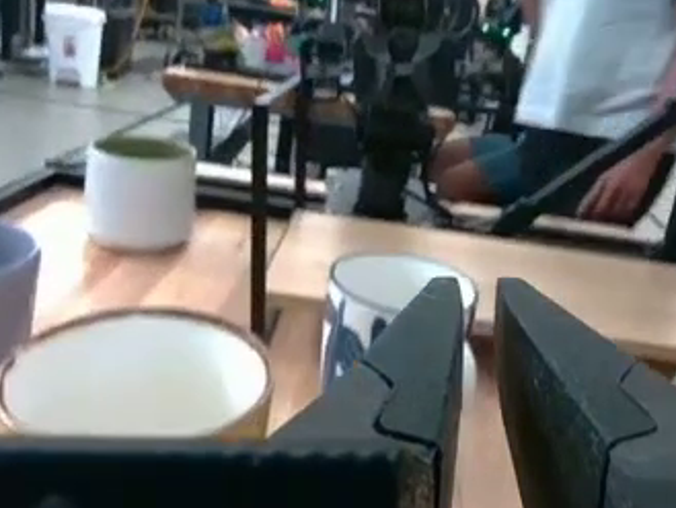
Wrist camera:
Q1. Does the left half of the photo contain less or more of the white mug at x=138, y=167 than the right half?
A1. more

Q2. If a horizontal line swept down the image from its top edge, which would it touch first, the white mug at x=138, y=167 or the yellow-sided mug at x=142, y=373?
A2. the white mug

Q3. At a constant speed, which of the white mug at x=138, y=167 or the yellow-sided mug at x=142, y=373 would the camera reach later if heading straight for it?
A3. the white mug

